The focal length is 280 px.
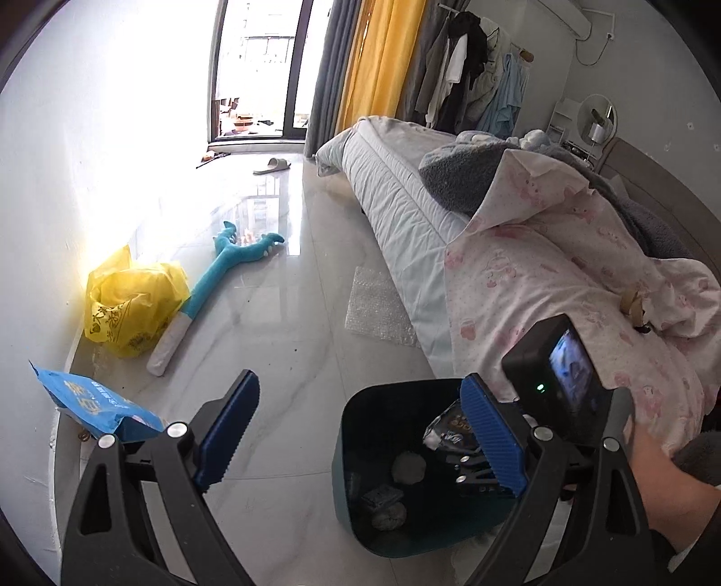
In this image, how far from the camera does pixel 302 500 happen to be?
431mm

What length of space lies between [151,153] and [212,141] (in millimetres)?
1097

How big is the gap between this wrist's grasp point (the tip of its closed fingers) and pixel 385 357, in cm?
59.8

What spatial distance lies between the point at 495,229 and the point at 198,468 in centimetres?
45.5

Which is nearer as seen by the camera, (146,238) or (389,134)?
(389,134)

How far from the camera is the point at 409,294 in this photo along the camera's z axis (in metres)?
0.562

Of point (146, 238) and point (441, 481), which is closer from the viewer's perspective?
point (441, 481)

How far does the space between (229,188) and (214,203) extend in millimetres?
176

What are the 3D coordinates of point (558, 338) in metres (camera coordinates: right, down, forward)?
(0.131, 0.026, 0.147)

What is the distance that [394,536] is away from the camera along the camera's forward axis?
374 millimetres

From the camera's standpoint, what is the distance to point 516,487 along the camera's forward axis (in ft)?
0.185

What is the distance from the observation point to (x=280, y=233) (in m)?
1.027

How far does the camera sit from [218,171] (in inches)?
55.09

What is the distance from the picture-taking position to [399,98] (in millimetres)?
1542

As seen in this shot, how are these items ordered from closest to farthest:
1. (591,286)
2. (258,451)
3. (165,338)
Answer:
(591,286) → (258,451) → (165,338)

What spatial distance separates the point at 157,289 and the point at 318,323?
0.446m

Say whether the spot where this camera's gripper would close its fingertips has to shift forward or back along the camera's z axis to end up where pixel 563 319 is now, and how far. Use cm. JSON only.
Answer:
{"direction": "forward", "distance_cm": 3.2}

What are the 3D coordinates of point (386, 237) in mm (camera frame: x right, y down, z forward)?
(70, -151, 667)

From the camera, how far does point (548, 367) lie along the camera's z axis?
128 mm

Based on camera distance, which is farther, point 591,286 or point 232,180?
point 232,180

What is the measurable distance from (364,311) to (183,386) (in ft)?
1.769

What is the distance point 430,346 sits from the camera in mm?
494

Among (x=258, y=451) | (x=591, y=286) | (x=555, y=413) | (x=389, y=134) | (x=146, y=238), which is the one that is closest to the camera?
(x=555, y=413)

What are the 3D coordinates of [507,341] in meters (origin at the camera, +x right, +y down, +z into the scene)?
(0.196, 0.055, 0.324)

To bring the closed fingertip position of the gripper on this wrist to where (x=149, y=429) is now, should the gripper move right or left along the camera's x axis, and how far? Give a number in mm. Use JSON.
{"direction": "left", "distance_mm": 306}

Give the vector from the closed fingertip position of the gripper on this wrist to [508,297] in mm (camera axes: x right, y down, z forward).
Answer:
(202, -37, 203)

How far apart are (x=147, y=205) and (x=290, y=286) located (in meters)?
0.740
